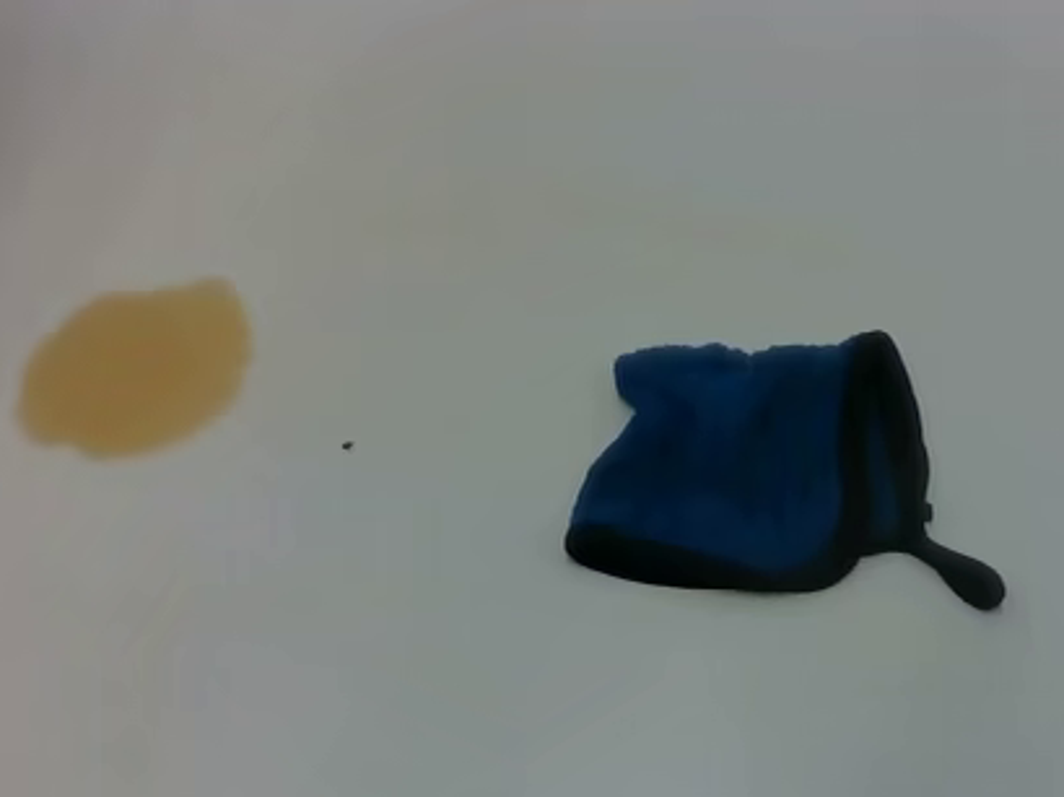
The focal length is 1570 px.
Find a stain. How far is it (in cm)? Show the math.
Position in the image: (136, 375)
Endpoints: (22, 388), (251, 356)
Span in the image = sqrt((251 - 22)**2 + (388 - 356)**2) = 231 px
Real span ~ 8.6 cm
Distance from the camera = focal length * real span / span in the image = 1570 * 8.6 / 231 = 58.5 cm
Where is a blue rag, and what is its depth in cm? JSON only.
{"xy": [764, 468], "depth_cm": 58.0}
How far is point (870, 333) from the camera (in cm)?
60.8
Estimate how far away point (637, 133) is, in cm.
68.4
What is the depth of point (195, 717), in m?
0.531
